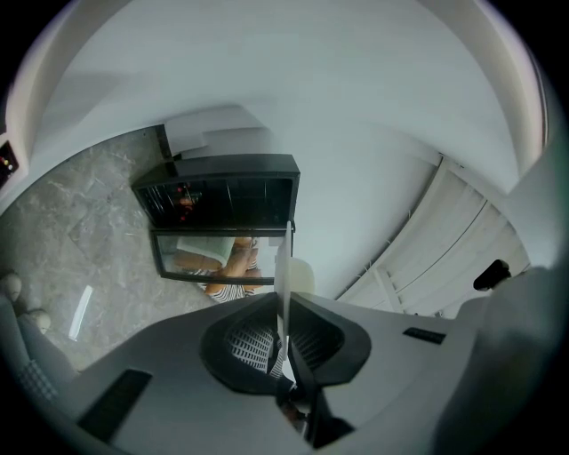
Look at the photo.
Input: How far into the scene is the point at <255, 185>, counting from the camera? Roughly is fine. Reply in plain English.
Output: Relative to the camera, the point at <255, 185> sits at a depth of 36 inches.
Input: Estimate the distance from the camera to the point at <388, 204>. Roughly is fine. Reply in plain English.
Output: The point at <388, 204> sits 51 inches from the camera.
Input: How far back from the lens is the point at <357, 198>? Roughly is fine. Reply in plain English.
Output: The estimated depth of the point at <357, 198> from the camera is 48 inches.
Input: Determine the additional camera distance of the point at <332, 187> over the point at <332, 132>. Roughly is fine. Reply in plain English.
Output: The point at <332, 187> sits deeper in the scene than the point at <332, 132>, by 12 inches.
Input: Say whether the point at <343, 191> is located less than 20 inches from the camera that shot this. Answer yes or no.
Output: No
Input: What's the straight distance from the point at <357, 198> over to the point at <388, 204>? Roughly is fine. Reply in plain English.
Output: A straight line from the point at <357, 198> to the point at <388, 204> would be 19 inches long.
